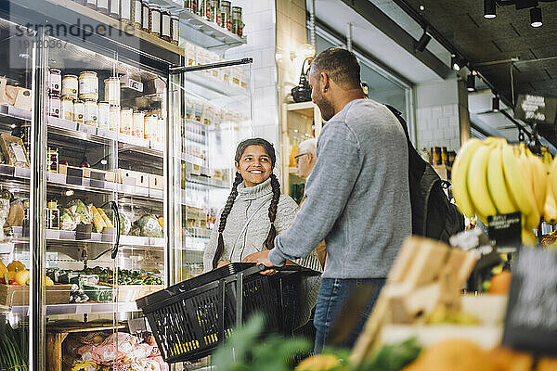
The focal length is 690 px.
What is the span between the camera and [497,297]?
0.81m

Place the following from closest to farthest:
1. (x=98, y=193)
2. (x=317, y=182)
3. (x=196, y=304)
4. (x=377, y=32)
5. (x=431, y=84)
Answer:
(x=317, y=182), (x=196, y=304), (x=98, y=193), (x=377, y=32), (x=431, y=84)

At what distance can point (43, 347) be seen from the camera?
3.37m

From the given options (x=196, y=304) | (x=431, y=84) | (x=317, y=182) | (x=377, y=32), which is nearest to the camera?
(x=317, y=182)

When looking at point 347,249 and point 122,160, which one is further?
point 122,160

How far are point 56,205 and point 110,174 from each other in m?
0.43

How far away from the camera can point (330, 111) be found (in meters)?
2.31

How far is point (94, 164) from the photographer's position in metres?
3.94

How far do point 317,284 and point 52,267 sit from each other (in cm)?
152

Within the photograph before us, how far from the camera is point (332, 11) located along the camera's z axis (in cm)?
721

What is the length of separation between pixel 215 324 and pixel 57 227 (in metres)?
1.39

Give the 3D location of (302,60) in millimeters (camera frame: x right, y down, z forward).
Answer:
(207, -1094, 6070)

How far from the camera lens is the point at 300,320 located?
291cm

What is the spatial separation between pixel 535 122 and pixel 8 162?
92.8 inches

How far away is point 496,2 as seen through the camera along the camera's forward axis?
21.4 feet

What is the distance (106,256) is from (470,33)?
20.5ft

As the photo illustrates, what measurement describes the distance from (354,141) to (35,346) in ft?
6.90

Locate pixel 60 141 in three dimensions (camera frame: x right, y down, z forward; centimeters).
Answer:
(-118, -24, 376)

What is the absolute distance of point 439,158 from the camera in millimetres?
9305

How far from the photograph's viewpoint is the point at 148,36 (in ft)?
13.9

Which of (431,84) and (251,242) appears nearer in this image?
(251,242)

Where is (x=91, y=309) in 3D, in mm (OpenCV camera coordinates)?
(-1019, 675, 3771)
